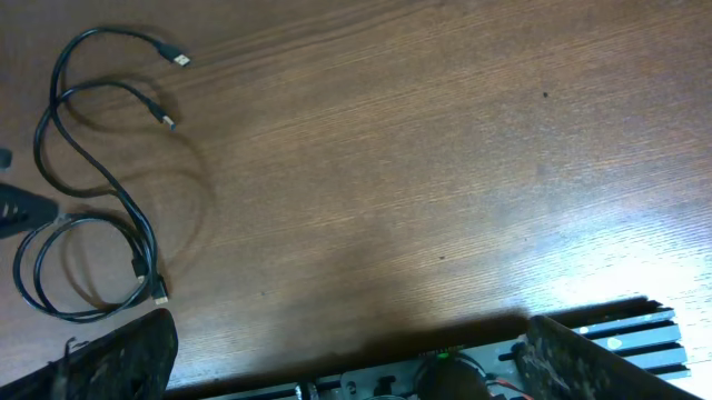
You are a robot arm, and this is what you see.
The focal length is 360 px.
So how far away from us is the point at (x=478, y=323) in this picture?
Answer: approximately 14.0 in
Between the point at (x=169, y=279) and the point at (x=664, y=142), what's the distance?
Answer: approximately 20.3 in
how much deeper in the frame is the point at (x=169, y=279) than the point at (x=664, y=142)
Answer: approximately 3.0 in
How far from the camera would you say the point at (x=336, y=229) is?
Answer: approximately 14.7 in
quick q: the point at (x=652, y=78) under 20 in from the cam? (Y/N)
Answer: Y
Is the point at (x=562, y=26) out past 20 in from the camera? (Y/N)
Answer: N
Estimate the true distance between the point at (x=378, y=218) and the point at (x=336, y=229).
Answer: approximately 1.8 in
